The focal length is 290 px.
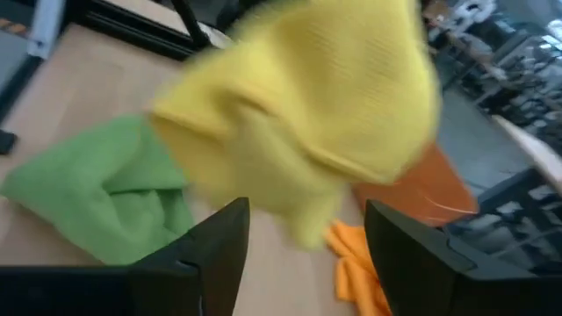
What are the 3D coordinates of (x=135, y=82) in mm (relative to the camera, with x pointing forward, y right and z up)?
(429, -222, 116)

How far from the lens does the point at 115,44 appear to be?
45.8 cm

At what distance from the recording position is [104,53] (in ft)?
1.42

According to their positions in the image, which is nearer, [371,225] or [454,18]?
[371,225]

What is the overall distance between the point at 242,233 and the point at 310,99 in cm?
6.1

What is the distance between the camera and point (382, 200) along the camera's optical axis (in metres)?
0.47

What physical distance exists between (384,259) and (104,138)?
27.0 cm

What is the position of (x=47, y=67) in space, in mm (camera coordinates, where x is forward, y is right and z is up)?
(367, -305, 120)

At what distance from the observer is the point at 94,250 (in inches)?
9.11

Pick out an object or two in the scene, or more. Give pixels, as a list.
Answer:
- blurred towel (306, 114)

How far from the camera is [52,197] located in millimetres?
229

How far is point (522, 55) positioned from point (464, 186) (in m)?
5.05

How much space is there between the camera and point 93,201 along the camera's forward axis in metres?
0.23

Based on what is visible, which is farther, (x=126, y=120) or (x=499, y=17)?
(x=499, y=17)

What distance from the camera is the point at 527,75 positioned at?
4209mm

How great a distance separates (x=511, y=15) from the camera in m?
3.89

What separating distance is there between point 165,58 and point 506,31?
16.959 ft

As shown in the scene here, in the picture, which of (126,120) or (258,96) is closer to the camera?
(258,96)
